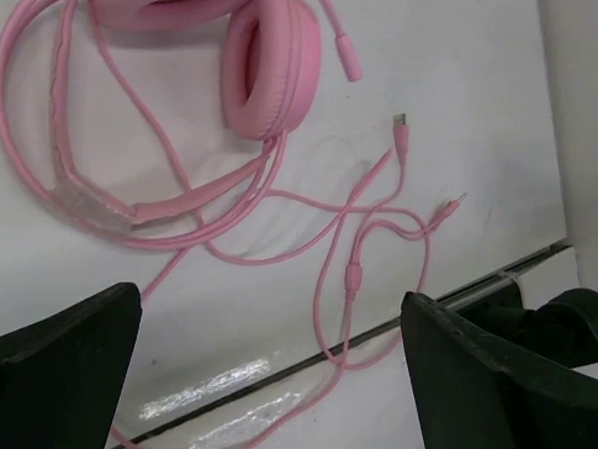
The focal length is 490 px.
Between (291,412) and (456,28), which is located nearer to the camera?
(291,412)

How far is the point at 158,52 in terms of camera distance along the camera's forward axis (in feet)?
1.146

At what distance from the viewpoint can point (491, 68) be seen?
640 mm

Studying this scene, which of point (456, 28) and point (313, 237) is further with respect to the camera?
point (456, 28)

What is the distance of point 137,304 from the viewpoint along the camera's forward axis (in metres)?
0.150

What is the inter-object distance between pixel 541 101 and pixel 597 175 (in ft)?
0.469

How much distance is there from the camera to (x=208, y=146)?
1.214 ft

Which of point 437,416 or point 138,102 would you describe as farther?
point 138,102

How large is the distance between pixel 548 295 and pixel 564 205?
162 mm

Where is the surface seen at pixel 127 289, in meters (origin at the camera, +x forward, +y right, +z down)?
(0.143, -0.051, 0.019)

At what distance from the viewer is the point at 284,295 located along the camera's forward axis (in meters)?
0.406

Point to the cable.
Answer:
(350,275)

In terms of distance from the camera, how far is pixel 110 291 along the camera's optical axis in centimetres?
13.1

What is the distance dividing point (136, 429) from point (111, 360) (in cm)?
22.7

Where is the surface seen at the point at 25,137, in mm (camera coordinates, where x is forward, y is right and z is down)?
(291, -167, -53)

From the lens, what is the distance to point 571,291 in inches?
19.84

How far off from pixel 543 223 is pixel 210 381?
56.3 cm

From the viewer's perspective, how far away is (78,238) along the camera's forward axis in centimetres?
30.6
